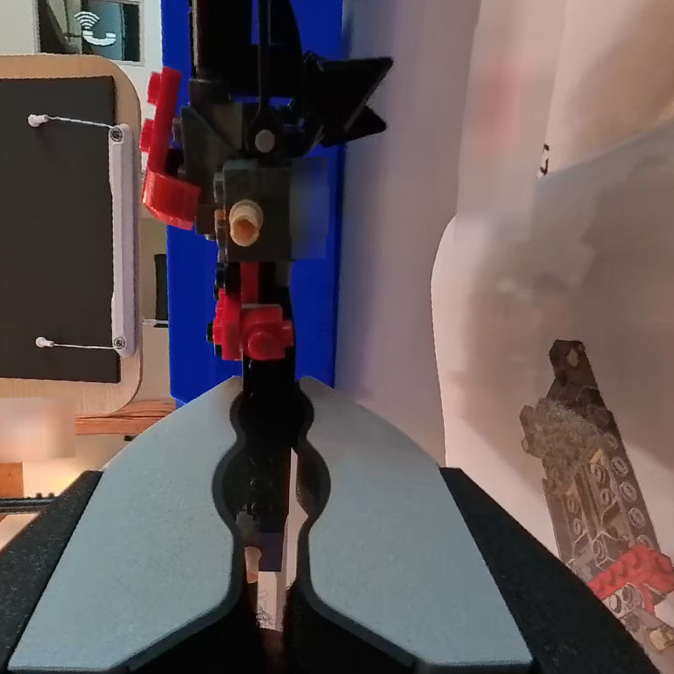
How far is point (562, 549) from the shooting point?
0.127m

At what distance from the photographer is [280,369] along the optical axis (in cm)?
10.9

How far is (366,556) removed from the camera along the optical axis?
0.075m

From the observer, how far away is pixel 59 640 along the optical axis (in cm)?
5.7

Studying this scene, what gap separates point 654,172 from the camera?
0.111 m

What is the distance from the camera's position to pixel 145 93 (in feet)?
13.862

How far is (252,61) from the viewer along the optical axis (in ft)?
0.321

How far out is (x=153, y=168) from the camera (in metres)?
0.099
